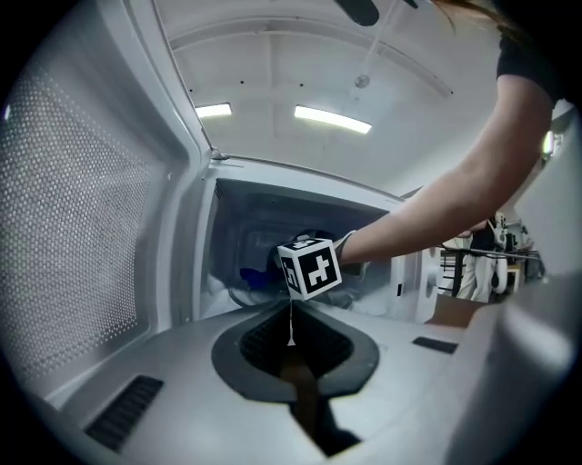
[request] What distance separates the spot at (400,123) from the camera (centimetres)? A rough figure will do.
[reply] 203
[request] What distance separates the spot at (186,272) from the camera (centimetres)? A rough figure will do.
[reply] 12
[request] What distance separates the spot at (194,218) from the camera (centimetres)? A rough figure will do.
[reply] 13
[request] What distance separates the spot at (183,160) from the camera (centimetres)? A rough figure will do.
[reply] 10
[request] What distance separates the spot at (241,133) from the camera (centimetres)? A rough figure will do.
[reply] 312
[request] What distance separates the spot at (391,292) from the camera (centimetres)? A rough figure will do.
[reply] 20
